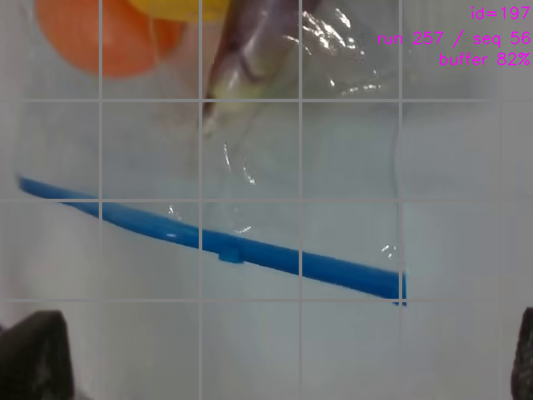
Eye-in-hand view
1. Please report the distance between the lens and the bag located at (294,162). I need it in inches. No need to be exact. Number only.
12
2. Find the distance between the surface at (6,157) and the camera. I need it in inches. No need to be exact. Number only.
24
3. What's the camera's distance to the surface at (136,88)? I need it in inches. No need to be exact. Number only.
16
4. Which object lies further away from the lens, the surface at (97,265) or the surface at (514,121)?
surface at (97,265)
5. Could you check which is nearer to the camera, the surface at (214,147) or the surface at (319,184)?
surface at (319,184)
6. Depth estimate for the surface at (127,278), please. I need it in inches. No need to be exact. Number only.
18
